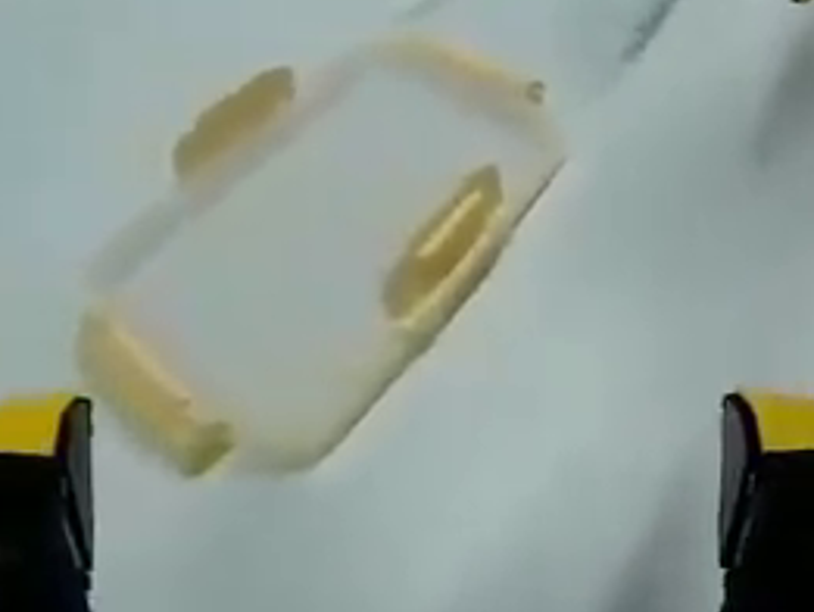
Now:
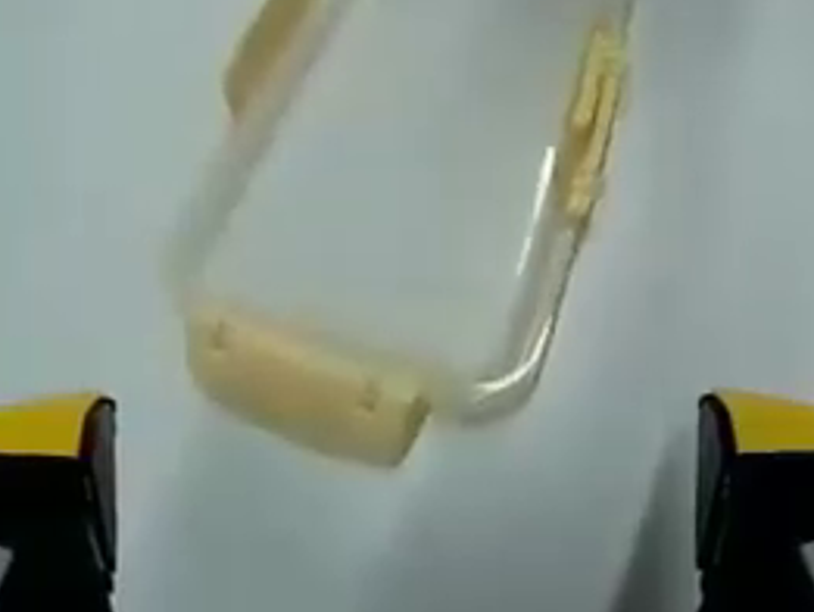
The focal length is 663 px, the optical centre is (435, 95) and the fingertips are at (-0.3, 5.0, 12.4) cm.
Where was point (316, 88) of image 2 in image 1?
[262, 175]
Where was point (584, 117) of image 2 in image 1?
[433, 253]
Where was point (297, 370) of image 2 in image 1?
[146, 377]
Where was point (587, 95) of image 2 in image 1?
[443, 236]
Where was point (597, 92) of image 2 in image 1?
[461, 237]
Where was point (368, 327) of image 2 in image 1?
[217, 366]
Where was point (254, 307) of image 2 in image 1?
[131, 324]
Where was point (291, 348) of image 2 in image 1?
[147, 360]
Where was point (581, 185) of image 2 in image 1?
[423, 310]
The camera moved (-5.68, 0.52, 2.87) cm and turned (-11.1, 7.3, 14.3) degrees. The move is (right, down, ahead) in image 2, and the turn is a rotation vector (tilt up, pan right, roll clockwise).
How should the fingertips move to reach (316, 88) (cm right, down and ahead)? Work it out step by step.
In image 1: (262, 175)
Lens distortion: small
Corrected for the turn = (262, 175) rotated by (11.1, -7.3, -14.3) degrees = (181, 100)
Shift in x = 181 − 316 = -135 px
Pixels from centre = 181 − 435 = -254 px
Depth = (focal length × move right − pixels from centre × move ahead) ÷ shift = (663 × (-5.68) − (-254) × 2.87) ÷ (-135) = (-3765.84 − (-728.98)) ÷ (-135) = -3036.86 ÷ (-135) = 22.5 cm
Right of the camera = (x − centre x) × depth ÷ focal length = (316 − 435) × 22.5 ÷ 663 = -4.0 cm
Down from the camera = (y − centre y) × depth ÷ focal length = (88 − 95) × 22.5 ÷ 663 = -0.2 cm
Offset = (right, down, depth) − fingertips = (-4.0, -0.2, 22.5) − (-0.3, 5.0, 12.4) = (-3.7, -5.2, 10.1) cm
Would closing now pinch that exact spot? no
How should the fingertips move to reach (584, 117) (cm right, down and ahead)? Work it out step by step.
In image 1: (433, 253)
Lens distortion: small
Corrected for the turn = (433, 253) rotated by (11.1, -7.3, -14.3) degrees = (372, 129)
Shift in x = 372 − 584 = -212 px
Pixels from centre = 372 − 435 = -63 px
Depth = (focal length × move right − pixels from centre × move ahead) ÷ shift = (663 × (-5.68) − (-63) × 2.87) ÷ (-212) = (-3765.84 − (-180.81)) ÷ (-212) = -3585.03 ÷ (-212) = 16.9 cm
Right of the camera = (x − centre x) × depth ÷ focal length = (584 − 435) × 16.9 ÷ 663 = 3.8 cm
Down from the camera = (y − centre y) × depth ÷ focal length = (117 − 95) × 16.9 ÷ 663 = 0.6 cm
Offset = (right, down, depth) − fingertips = (3.8, 0.6, 16.9) − (-0.3, 5.0, 12.4) = (4.1, -4.4, 4.5) cm
Would closing now pinch that exact spot? no
